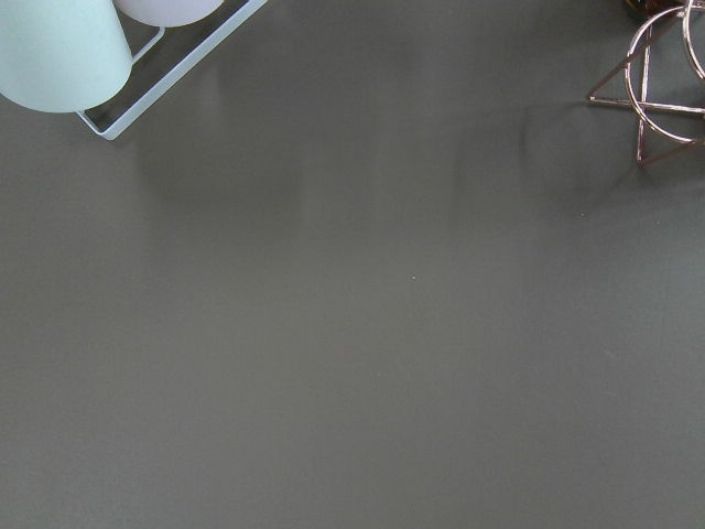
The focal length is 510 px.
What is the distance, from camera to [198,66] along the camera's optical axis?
378mm

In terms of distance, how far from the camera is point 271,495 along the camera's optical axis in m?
0.367

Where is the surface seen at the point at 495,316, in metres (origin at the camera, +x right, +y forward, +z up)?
(0.103, 0.370, -0.036)

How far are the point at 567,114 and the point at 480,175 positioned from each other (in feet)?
0.258

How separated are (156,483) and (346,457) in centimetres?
13.8

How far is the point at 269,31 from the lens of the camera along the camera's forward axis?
378 mm

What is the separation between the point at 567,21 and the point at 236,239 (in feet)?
0.960

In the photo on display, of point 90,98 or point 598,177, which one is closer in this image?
point 90,98

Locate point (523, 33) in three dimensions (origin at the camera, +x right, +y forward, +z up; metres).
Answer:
(0.126, 0.377, 0.173)

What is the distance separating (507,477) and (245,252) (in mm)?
248

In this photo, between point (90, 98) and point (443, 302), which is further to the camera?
point (443, 302)

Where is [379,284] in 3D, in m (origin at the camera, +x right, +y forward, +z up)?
(0.019, 0.372, -0.013)

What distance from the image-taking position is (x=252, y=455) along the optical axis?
36.8cm

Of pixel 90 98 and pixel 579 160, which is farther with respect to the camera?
pixel 579 160

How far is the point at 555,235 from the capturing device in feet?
1.221

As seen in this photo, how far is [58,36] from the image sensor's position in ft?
0.833

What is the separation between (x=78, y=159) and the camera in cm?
37.6

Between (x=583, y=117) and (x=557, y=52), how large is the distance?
0.170 ft

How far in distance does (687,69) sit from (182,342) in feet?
1.385

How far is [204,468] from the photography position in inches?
14.50

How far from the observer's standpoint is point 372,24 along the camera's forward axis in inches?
14.87
